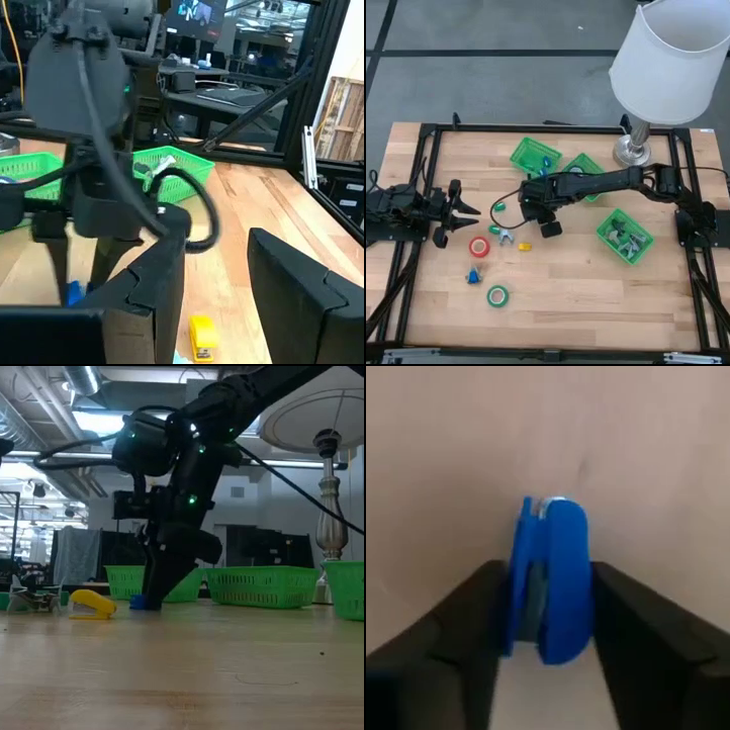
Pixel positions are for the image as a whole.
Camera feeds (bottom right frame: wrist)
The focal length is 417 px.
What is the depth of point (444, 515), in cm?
10.8
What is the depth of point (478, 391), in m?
0.11
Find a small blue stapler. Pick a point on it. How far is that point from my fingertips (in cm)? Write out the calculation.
Where the fingertips would meet: at (552, 581), depth ≈ 10.9 cm
Small blue stapler: at (551, 578), depth ≈ 9.5 cm
Ahead = object depth - fingertip depth = 9.5 - 10.9 = -1.4 cm
Right of the fingertips ≈ -0.2 cm
Down from the fingertips ≈ -0.3 cm
Total distance = sqrt(ahead^2 + right^2 + down^2) = sqrt((-1.4)^2 + (-0.2)^2 + (-0.3)^2) = 1.4 cm
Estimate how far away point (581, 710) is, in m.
0.12
